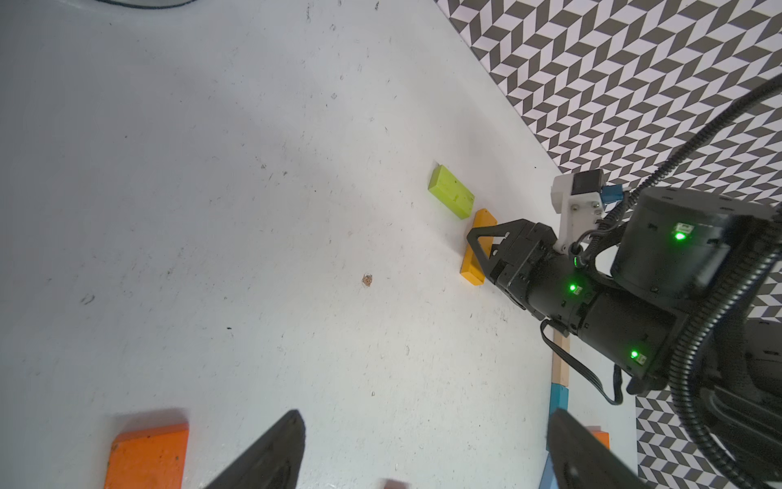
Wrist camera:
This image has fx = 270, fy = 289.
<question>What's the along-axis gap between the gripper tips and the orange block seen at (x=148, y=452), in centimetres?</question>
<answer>2.2 cm</answer>
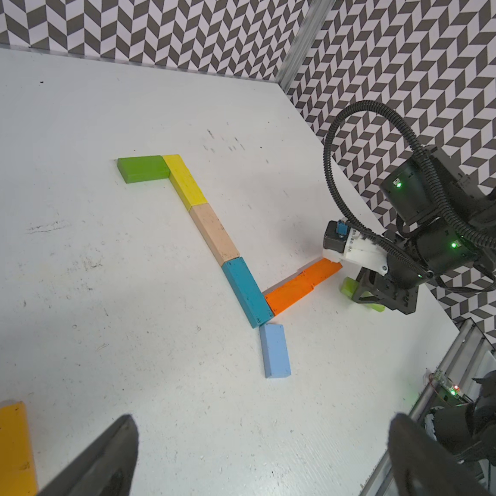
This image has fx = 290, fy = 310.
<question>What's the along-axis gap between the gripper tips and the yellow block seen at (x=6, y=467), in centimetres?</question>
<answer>5.9 cm</answer>
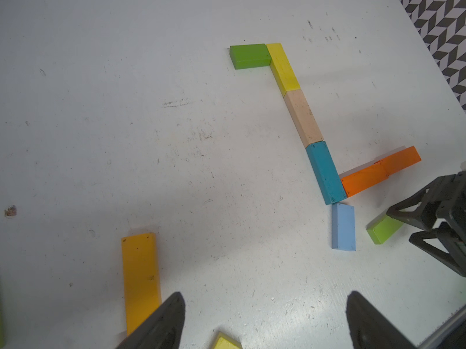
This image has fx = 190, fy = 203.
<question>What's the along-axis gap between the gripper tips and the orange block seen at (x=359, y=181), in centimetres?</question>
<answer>21.5 cm</answer>
